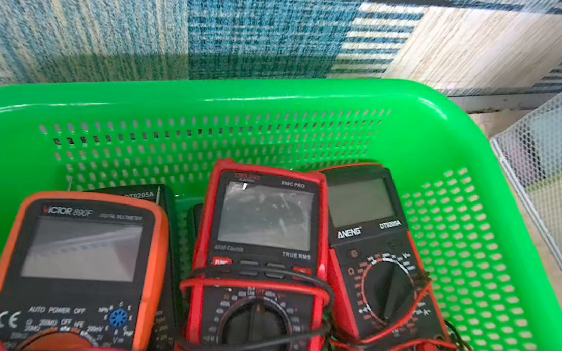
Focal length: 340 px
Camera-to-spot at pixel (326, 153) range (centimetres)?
Looking through the camera, the spot at pixel (326, 153) is about 28.6 cm away.
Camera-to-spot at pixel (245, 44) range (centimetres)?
Looking through the camera, the spot at pixel (245, 44) is about 27.9 cm away.
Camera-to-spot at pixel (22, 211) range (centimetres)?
Looking through the camera, the spot at pixel (22, 211) is about 18.6 cm away.
